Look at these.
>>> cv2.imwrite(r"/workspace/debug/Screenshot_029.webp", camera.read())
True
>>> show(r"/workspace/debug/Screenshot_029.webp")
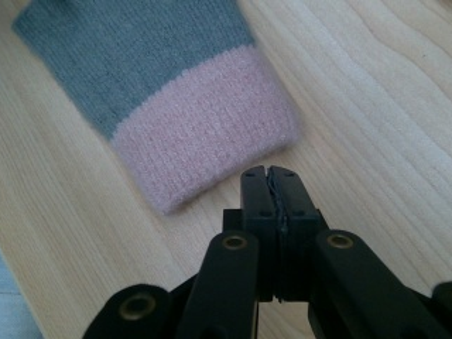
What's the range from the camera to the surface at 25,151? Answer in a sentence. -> The surface at 25,151 is at a depth of 0.174 m.
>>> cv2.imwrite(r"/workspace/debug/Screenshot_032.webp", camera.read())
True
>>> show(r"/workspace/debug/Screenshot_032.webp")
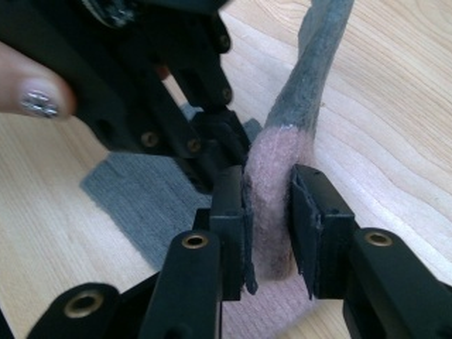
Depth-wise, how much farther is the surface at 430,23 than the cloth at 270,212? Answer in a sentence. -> Compared with the cloth at 270,212, the surface at 430,23 is farther from the lens by 0.127 m.
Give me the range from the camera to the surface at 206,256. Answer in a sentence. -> From where the picture was taken, the surface at 206,256 is about 0.064 m away.
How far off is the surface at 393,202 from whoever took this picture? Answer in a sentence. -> From where the picture was taken, the surface at 393,202 is about 0.179 m away.
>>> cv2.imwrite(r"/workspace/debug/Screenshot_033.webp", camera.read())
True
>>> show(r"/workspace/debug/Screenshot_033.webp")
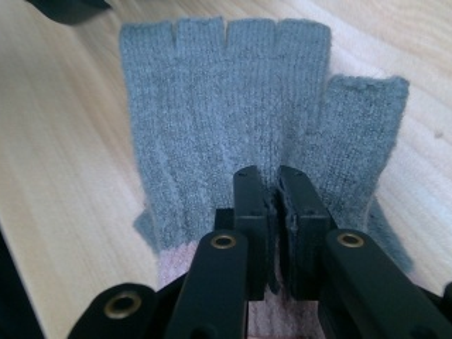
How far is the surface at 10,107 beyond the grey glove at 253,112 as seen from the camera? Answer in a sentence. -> The extra depth of the surface at 10,107 over the grey glove at 253,112 is 0.111 m.
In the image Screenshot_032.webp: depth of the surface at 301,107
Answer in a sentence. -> The surface at 301,107 is at a depth of 0.092 m.
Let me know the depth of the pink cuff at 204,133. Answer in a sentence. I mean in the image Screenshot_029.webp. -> The depth of the pink cuff at 204,133 is 0.143 m.
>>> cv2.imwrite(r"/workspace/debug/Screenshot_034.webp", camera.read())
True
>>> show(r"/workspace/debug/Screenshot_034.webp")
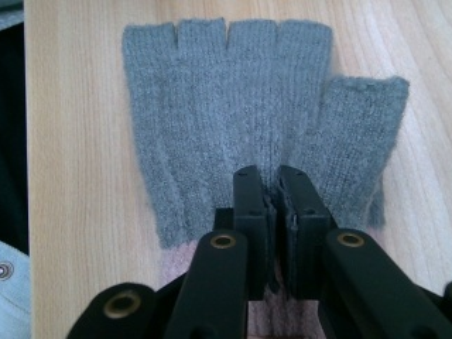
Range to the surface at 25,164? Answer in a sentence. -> The surface at 25,164 has a depth from the camera of 0.191 m.
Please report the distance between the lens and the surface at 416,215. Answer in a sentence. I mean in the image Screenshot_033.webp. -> The distance between the lens and the surface at 416,215 is 0.144 m.
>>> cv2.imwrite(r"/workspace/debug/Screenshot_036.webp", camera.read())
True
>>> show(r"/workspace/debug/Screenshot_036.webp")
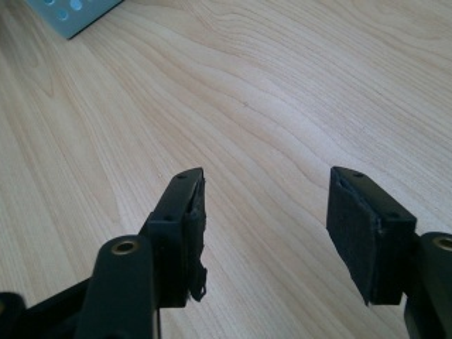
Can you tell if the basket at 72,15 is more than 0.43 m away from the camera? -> No
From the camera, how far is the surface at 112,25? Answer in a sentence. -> Seen from the camera, the surface at 112,25 lies at a depth of 0.286 m.
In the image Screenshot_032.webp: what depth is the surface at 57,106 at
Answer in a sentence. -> The picture puts the surface at 57,106 at a depth of 0.087 m.
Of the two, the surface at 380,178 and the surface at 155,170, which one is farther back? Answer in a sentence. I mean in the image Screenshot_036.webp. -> Of the surface at 380,178 and the surface at 155,170, the one sitting further away is the surface at 155,170.
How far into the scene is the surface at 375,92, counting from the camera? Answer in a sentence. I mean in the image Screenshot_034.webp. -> Seen from the camera, the surface at 375,92 lies at a depth of 0.115 m.
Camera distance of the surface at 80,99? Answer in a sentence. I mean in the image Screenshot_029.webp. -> The distance from the camera to the surface at 80,99 is 0.168 m.
